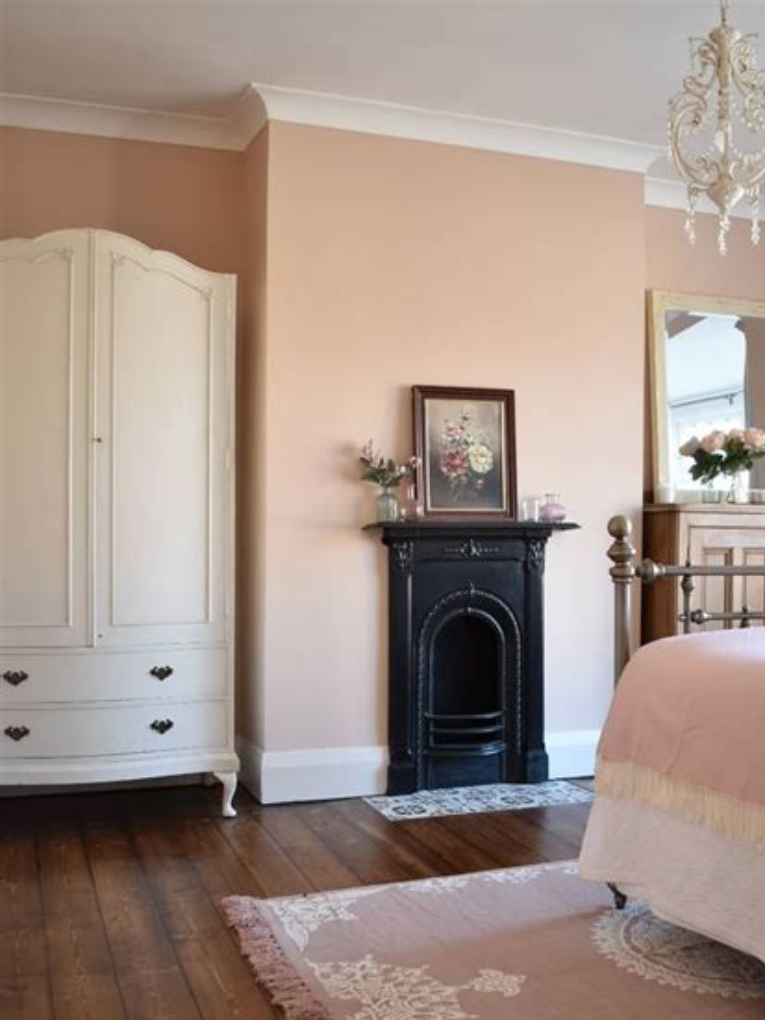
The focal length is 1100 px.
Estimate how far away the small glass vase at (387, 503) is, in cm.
453.1
